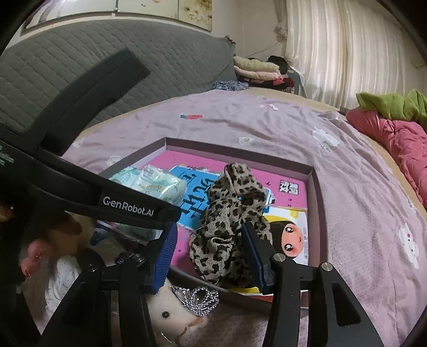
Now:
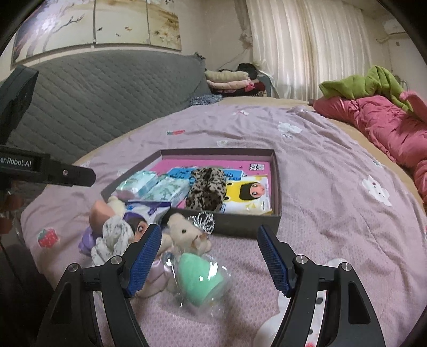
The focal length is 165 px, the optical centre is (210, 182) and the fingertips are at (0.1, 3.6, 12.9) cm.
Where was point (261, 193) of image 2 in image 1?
[298, 248]
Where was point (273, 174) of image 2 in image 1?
[311, 205]
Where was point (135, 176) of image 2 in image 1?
[121, 174]
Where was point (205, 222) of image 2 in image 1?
[203, 304]
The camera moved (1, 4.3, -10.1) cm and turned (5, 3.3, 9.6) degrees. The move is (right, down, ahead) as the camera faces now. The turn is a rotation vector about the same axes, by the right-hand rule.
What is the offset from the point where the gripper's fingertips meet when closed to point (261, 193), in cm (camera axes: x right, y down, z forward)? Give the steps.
Match in image 1: (298, 248)
Lens distortion: too large to triangulate
Depth by eye ≈ 23.0 cm
Right of the camera ≈ 7.3 cm
Down from the camera ≈ 1.5 cm
From the fingertips = (right, down, depth) - fingertips = (7.3, 1.5, 23.0) - (0.1, 3.6, 12.9) = (7.2, -2.1, 10.1) cm
Would the fingertips close on that exact spot? no
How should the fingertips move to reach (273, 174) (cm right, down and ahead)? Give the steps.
Match in image 1: (311, 205)
Lens distortion: too large to triangulate
Depth by eye ≈ 29.3 cm
Right of the camera ≈ 11.8 cm
Down from the camera ≈ -1.5 cm
From the fingertips = (right, down, depth) - fingertips = (11.8, -1.5, 29.3) - (0.1, 3.6, 12.9) = (11.7, -5.1, 16.4) cm
Would the fingertips close on that exact spot? no
